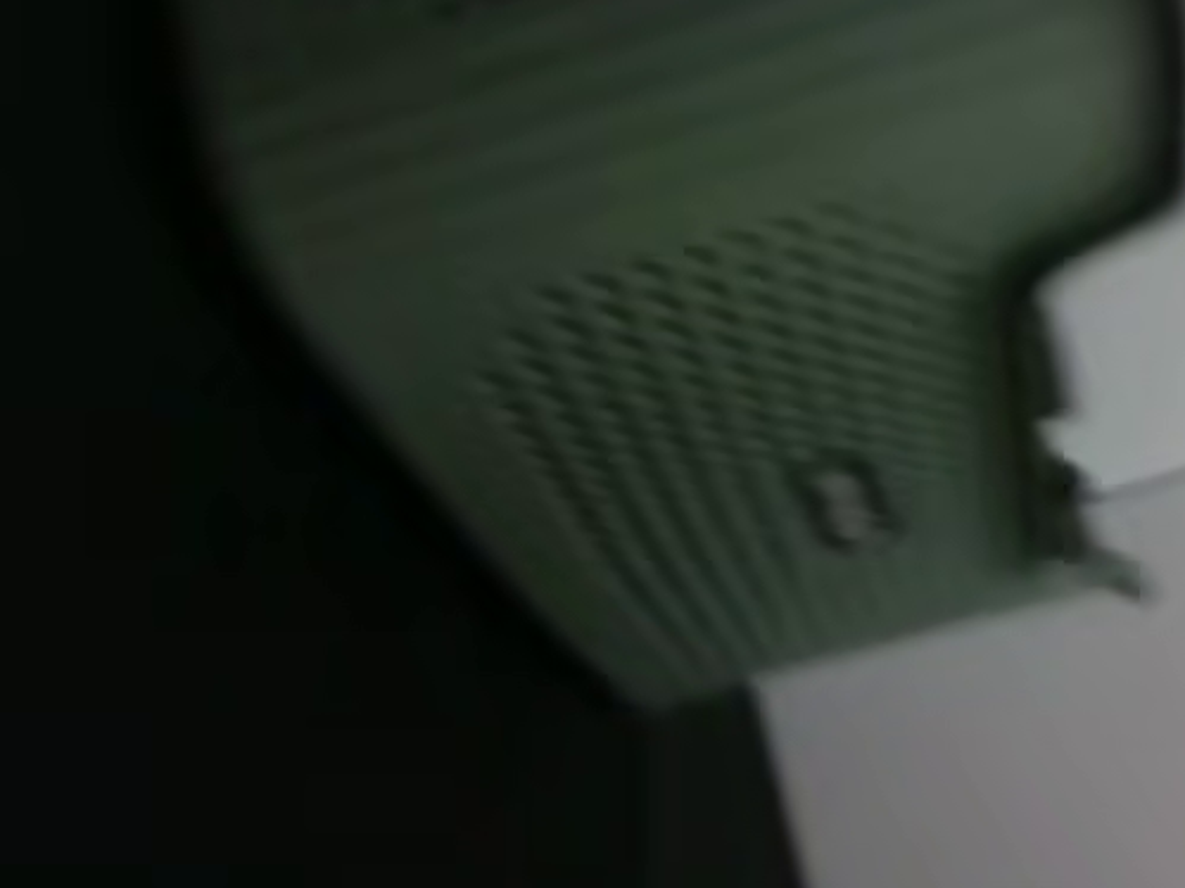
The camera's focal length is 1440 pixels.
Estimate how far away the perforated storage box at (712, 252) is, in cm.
29.7
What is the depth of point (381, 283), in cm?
29.5
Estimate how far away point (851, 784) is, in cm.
96.1
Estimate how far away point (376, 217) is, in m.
0.28
